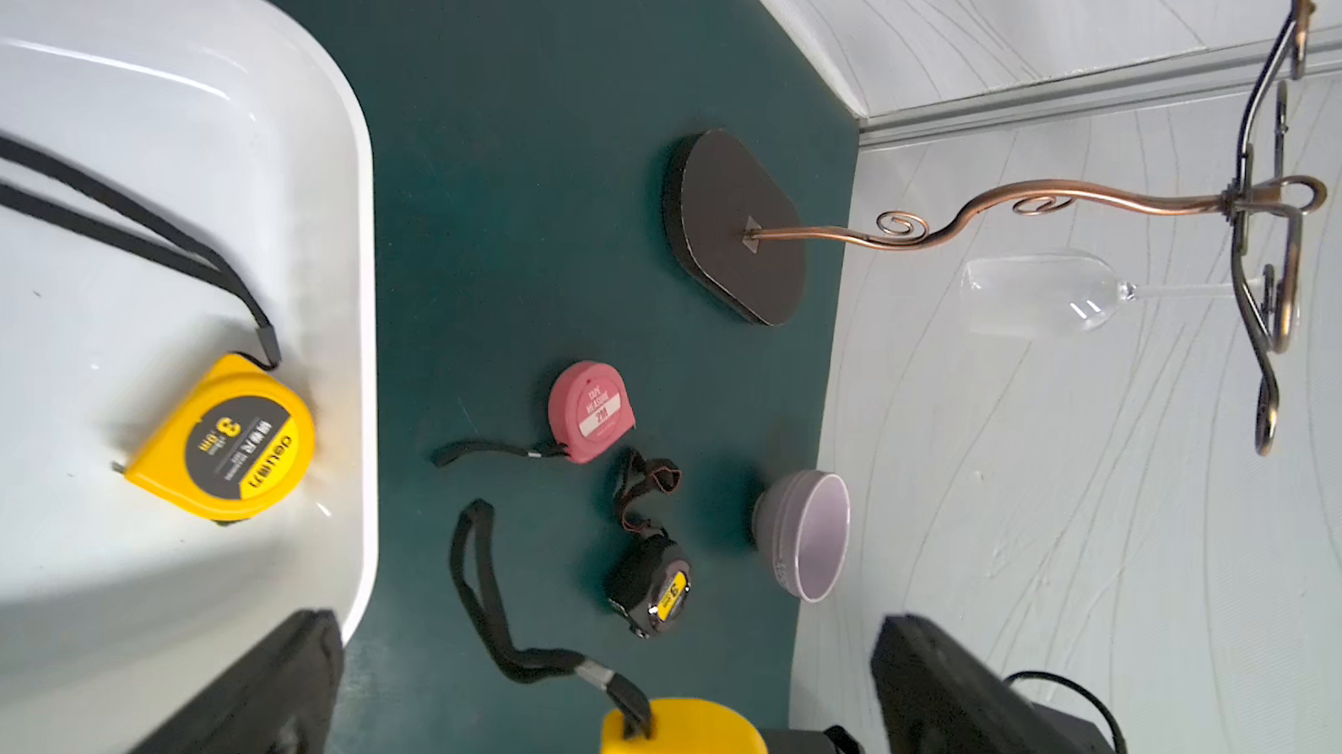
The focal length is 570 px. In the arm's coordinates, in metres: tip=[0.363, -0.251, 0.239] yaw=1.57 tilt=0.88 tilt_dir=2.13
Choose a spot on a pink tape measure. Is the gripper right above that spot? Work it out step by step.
Pink tape measure: pixel (592, 411)
Going straight down, the gripper lands at: (267, 443)
Offset right in the image: about 0.188 m
Offset up in the image: about -0.014 m, ignoring height (the point only appears above the landing spot because of the viewpoint)
Image right, in the arm's axes = (cos(yaw), sin(yaw)) = (cos(1.57), sin(1.57)) = (0.001, 1.000)
Image up, in the arm's axes = (-sin(yaw), cos(yaw)) = (-1.000, 0.001)
Move = offset right * image right + offset up * image up = 0.188 * (0.001, 1.000) + (-0.014) * (-1.000, 0.001) = (0.014, 0.188) m
Target = tip + move = (0.363, -0.251) + (0.014, 0.188) = (0.377, -0.063) m
Distance to move = sqrt(0.014^2 + 0.188^2) = 0.189 m
Lined up (within 0.02 m)? 0.189 >= 0.02, so no
